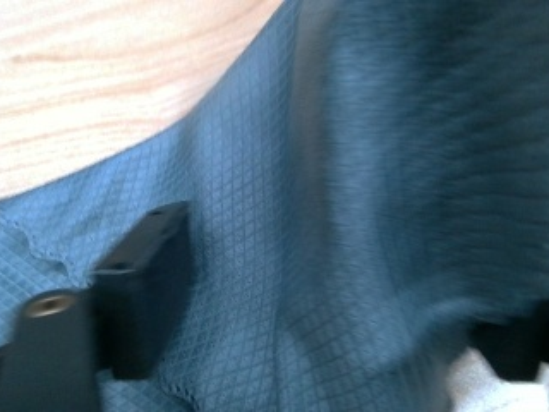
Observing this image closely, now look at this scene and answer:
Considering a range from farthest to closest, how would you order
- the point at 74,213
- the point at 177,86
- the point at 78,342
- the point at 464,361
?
the point at 177,86, the point at 74,213, the point at 464,361, the point at 78,342

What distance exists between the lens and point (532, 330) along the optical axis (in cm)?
7.3

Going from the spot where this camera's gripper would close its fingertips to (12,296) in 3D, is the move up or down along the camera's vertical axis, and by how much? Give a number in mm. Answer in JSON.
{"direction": "down", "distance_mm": 18}

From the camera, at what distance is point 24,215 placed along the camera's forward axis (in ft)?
0.364

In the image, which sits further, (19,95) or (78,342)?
(19,95)

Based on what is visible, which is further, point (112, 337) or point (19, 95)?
point (19, 95)

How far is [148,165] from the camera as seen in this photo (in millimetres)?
115

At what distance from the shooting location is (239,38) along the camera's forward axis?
0.140m

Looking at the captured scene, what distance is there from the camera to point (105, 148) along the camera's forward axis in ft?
0.405

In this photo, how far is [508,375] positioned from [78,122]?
0.142 meters

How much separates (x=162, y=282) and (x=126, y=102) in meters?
0.082

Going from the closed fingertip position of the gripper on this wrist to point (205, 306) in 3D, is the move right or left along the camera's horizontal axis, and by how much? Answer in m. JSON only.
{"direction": "left", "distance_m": 0.026}

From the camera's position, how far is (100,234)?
0.094 m

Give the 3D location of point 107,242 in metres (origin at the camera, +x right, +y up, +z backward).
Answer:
(-0.042, -0.009, -0.092)

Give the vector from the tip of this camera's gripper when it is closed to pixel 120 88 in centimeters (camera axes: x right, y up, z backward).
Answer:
(-6.4, 5.0, -1.9)

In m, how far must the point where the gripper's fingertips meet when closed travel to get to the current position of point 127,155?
0.063

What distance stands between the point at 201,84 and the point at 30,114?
2.39 inches

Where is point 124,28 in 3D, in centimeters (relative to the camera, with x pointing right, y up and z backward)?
(-5.8, 6.9, -14.3)

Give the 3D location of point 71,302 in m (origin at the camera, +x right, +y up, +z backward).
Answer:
(-0.036, -0.017, -0.065)

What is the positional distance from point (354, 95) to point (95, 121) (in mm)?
95

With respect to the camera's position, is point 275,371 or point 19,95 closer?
point 275,371

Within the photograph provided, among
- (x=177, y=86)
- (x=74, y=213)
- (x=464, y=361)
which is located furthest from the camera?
(x=177, y=86)

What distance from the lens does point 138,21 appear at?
0.144 metres

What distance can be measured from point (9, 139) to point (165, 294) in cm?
9.4

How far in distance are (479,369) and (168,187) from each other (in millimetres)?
85

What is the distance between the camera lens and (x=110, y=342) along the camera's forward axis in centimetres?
6.7

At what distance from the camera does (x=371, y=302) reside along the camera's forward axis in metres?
0.069
